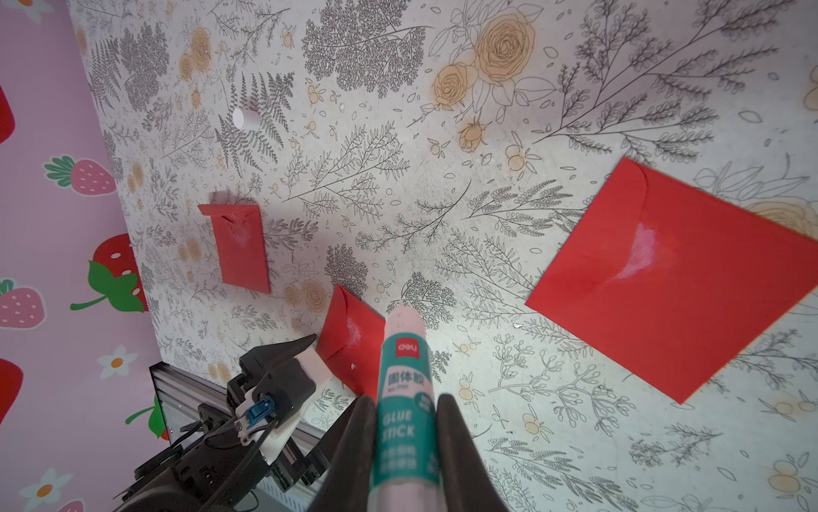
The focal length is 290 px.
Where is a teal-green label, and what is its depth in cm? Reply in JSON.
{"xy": [407, 436], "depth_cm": 7.5}
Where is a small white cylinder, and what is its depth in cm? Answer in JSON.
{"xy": [245, 118], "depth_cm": 31.9}
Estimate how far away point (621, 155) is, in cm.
17.9
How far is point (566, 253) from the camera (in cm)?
20.4
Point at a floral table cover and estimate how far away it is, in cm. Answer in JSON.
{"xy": [453, 121], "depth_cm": 22.6}
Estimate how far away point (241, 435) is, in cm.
23.9
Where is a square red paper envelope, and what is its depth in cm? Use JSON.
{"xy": [674, 274], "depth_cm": 17.7}
